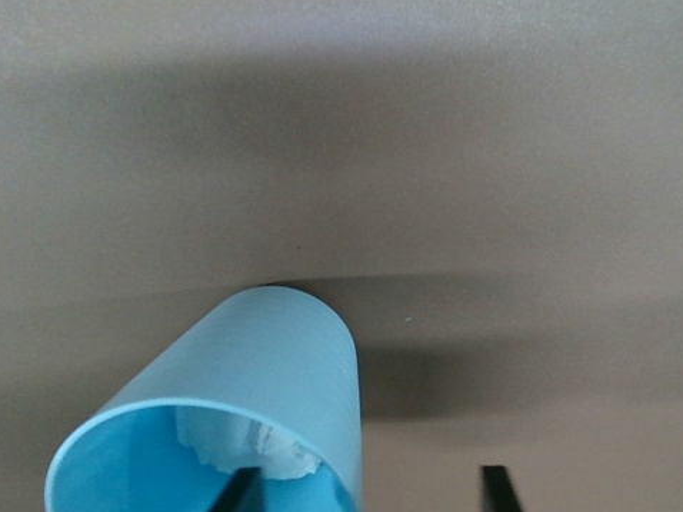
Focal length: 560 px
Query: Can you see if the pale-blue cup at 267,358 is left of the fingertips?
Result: yes
